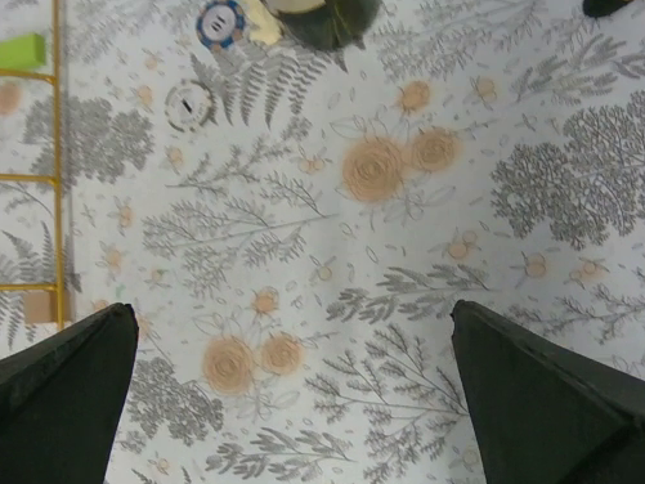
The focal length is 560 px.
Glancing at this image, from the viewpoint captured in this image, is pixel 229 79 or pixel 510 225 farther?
pixel 229 79

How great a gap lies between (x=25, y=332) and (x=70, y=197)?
0.12 meters

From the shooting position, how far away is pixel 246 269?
400 mm

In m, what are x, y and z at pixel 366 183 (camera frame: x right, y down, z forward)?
(0.029, -0.040, 0.380)

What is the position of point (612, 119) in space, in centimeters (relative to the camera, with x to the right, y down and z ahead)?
(17.4, -7.4, 34.2)

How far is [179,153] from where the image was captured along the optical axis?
16.62 inches

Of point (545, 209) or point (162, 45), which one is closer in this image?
point (545, 209)

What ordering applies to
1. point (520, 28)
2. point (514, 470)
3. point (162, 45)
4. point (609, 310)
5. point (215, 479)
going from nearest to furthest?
1. point (514, 470)
2. point (609, 310)
3. point (520, 28)
4. point (215, 479)
5. point (162, 45)

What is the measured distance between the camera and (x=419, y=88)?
1.233 ft

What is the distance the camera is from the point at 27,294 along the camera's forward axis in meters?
0.42

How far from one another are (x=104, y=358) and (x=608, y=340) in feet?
0.99

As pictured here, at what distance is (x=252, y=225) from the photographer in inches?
15.78

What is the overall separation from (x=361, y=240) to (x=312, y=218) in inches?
1.50

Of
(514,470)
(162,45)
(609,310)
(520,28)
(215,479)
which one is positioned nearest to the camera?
(514,470)

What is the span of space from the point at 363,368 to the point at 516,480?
0.27 meters

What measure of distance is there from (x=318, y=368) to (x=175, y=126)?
211 mm

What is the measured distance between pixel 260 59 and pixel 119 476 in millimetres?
333

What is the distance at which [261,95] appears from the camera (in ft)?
1.34

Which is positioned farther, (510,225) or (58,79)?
(58,79)

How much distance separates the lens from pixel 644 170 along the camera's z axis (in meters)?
0.34

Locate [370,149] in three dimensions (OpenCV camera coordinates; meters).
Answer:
(0.032, -0.062, 0.381)

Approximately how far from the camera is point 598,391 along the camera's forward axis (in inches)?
3.40

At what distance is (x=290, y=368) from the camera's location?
0.39 meters
